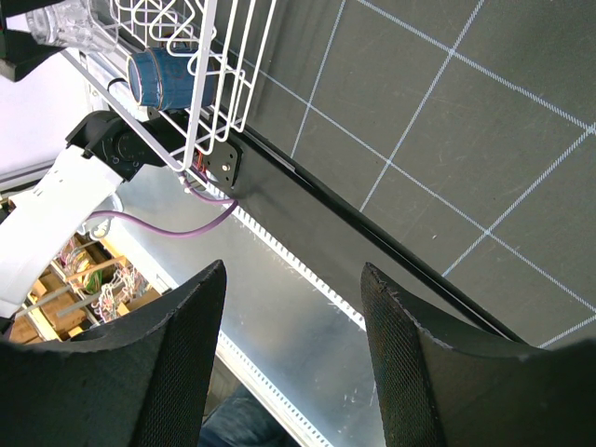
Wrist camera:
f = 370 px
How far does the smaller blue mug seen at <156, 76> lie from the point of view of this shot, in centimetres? roughly 37.2 cm
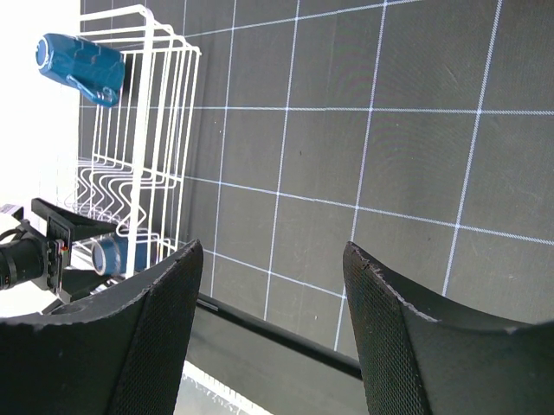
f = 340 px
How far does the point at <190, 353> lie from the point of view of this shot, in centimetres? roughly 56.2 cm
